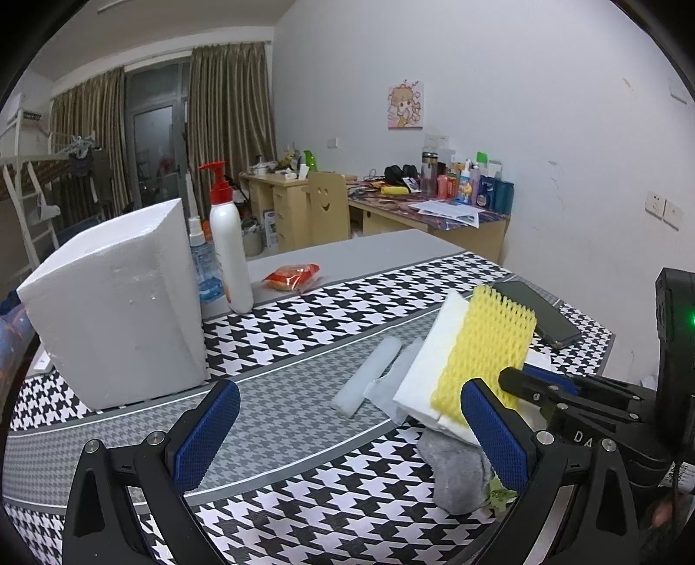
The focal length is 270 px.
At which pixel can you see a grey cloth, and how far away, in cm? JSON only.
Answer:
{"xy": [456, 470], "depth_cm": 14.2}

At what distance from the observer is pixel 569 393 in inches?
4.57

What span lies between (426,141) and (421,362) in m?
1.45

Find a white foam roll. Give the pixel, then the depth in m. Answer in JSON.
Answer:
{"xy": [367, 378], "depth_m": 0.241}

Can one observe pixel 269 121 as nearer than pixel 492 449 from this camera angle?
No

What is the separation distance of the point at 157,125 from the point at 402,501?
4186mm

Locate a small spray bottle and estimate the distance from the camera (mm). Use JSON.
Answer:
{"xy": [202, 265], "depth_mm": 345}

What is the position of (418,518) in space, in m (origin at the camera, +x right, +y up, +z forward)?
(0.047, -0.148, 0.135)

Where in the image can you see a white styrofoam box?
(117,300)

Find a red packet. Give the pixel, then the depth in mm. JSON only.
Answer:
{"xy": [293, 276], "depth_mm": 380}

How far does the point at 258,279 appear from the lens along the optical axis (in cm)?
42.5

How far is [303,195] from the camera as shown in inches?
67.54

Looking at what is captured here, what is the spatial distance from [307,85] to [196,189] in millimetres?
1947

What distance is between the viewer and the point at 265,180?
6.559 ft

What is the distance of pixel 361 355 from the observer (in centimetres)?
28.0

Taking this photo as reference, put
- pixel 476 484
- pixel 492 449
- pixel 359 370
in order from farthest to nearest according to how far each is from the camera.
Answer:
1. pixel 359 370
2. pixel 476 484
3. pixel 492 449

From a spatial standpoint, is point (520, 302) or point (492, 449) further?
point (520, 302)

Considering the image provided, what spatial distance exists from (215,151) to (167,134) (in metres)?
0.81

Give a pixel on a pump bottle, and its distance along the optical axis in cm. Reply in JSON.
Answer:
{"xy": [228, 257], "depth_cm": 29.8}

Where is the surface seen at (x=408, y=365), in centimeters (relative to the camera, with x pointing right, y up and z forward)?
(6.0, -6.4, 26.7)

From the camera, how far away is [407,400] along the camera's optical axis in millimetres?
167

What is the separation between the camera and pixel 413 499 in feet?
0.49

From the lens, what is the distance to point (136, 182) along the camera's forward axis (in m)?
2.46
